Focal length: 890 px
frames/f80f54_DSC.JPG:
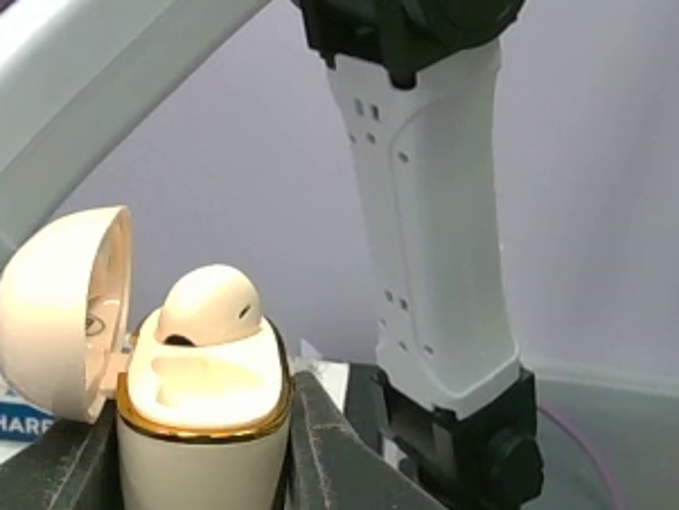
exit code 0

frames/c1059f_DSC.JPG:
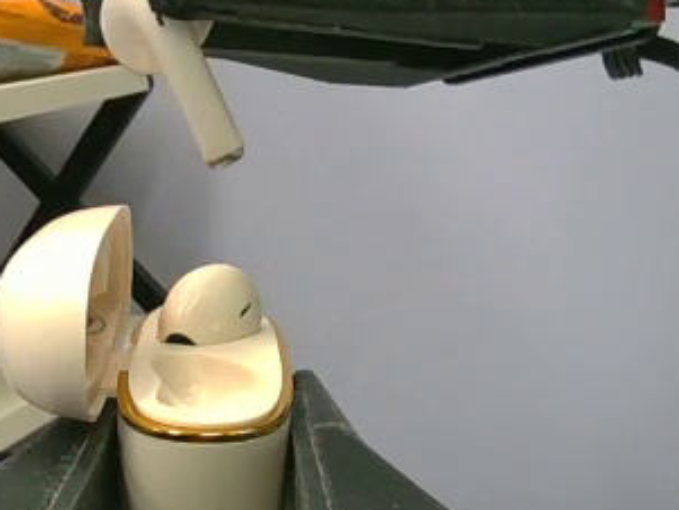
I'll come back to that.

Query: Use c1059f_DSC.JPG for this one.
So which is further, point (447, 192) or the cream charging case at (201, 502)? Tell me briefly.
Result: Point (447, 192) is the more distant one.
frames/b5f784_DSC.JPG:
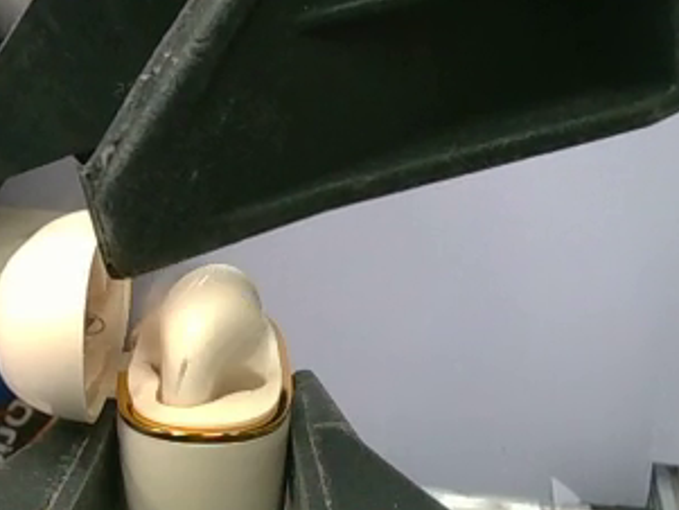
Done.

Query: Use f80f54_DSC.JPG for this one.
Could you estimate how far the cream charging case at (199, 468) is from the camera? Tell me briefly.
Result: Looks like 99 millimetres.
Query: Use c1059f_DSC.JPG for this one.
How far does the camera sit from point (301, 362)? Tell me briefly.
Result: The depth is 780 millimetres.
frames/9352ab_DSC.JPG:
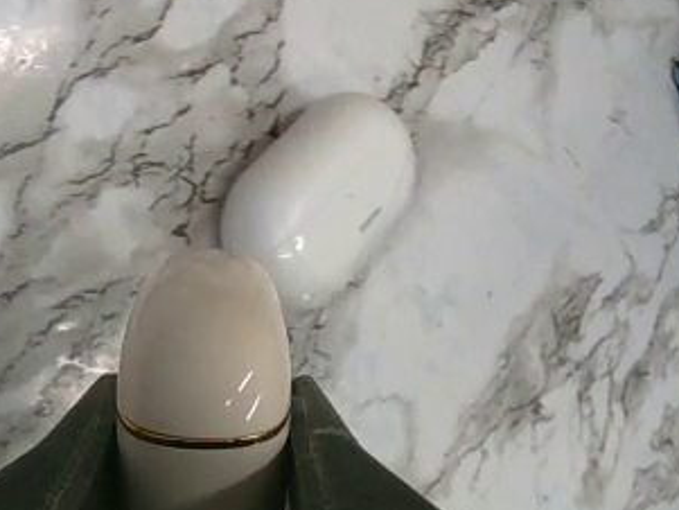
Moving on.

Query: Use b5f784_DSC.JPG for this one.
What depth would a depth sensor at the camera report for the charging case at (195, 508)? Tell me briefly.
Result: Around 88 millimetres.
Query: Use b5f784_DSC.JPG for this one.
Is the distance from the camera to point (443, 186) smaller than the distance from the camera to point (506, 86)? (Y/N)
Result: N.
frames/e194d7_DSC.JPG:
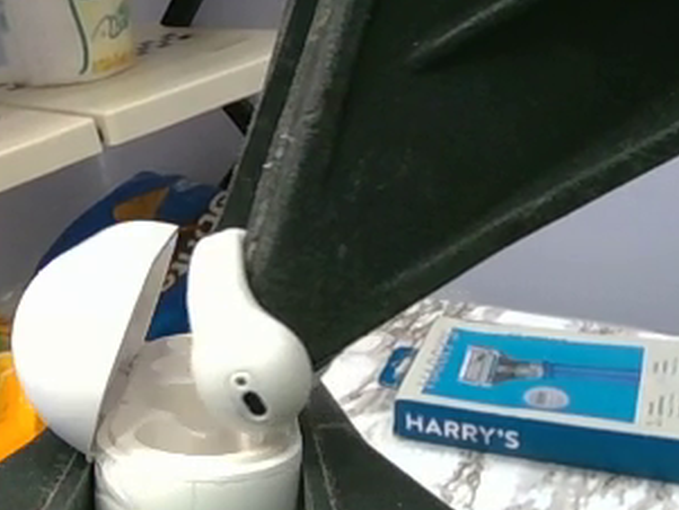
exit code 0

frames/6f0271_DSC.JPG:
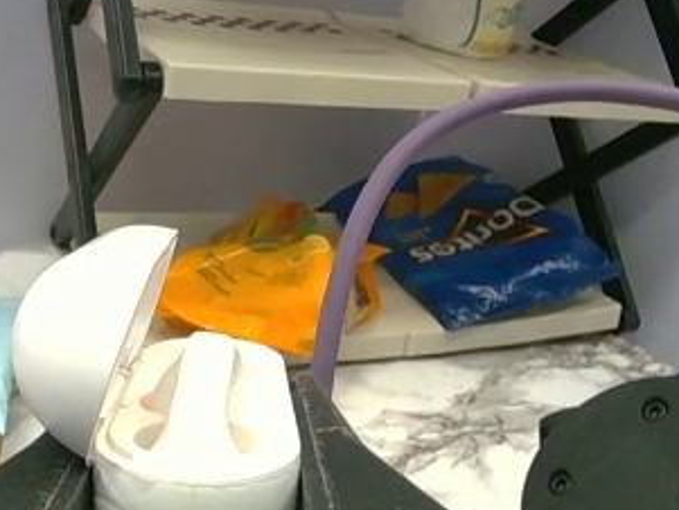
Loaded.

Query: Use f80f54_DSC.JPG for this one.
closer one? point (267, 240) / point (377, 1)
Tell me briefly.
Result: Point (377, 1) is closest.
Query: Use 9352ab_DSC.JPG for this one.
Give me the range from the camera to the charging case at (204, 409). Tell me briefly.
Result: Roughly 112 millimetres.
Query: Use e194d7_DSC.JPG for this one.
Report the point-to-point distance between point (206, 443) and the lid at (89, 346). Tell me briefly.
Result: My estimate is 17 millimetres.
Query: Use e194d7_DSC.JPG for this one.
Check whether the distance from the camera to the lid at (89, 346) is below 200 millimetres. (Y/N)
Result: Y.
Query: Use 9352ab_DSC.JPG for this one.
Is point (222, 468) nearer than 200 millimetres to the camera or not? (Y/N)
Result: Y.
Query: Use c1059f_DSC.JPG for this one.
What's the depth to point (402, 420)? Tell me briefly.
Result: I'd say 775 millimetres.
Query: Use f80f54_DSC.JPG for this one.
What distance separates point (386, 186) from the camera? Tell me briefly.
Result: The camera is 407 millimetres from point (386, 186).
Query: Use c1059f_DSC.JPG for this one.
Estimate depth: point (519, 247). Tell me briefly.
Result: That's 719 millimetres.
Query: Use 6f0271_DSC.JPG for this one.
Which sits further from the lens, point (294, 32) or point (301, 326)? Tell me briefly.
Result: point (294, 32)
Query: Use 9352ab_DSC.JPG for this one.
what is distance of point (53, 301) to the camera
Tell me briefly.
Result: Approximately 189 millimetres.
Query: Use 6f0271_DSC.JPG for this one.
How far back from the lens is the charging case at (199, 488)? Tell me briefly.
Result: Around 92 millimetres.
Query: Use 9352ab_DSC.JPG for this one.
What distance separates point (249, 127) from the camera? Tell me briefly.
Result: 232 millimetres, roughly.
